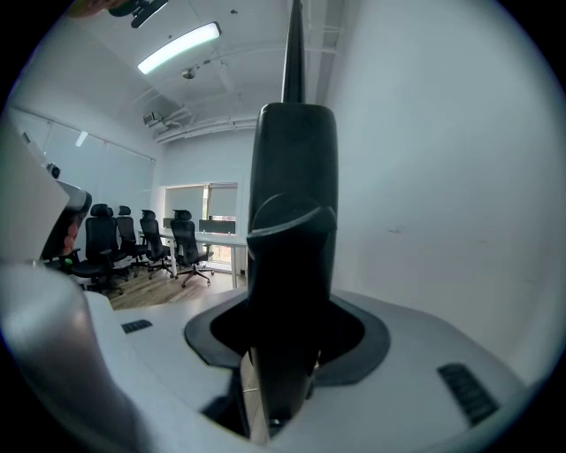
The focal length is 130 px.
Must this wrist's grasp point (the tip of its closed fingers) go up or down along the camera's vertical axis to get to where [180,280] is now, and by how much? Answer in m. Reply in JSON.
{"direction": "down", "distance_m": 0.890}

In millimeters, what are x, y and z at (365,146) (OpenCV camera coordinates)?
(560, -547, 789)

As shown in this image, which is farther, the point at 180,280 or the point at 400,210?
the point at 180,280

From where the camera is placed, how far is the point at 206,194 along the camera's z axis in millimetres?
2455

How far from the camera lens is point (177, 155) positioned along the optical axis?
2353 mm

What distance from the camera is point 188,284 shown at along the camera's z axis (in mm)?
1705

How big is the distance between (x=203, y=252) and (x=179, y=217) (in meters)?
0.661

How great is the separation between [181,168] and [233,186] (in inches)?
54.32

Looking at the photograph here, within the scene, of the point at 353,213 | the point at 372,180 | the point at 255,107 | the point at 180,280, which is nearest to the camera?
the point at 372,180

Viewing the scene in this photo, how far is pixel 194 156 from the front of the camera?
233.2cm

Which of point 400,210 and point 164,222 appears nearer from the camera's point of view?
point 400,210

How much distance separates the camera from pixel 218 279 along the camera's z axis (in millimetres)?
2034

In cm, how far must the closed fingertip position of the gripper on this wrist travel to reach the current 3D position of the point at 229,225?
237.6

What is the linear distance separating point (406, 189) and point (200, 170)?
310.3 cm

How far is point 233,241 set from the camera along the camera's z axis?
1753 mm

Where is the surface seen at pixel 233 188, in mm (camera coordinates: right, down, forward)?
(-1041, -668, 2432)

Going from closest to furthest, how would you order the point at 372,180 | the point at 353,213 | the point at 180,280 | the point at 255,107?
the point at 372,180
the point at 353,213
the point at 180,280
the point at 255,107

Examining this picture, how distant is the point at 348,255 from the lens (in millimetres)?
1064

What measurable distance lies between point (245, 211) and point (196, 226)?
1.218 m

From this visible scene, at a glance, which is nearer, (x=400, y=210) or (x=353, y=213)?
(x=400, y=210)

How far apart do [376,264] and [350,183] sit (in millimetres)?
725

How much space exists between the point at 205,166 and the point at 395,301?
320.3cm

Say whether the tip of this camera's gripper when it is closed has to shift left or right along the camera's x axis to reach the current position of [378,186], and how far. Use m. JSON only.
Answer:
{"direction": "right", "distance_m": 0.543}

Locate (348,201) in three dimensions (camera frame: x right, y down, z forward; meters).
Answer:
(0.552, -0.197, 1.115)

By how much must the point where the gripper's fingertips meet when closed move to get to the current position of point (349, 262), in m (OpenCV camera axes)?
(0.527, 0.269, 0.912)

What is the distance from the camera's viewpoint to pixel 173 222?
1599mm

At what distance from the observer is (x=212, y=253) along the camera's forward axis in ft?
6.835
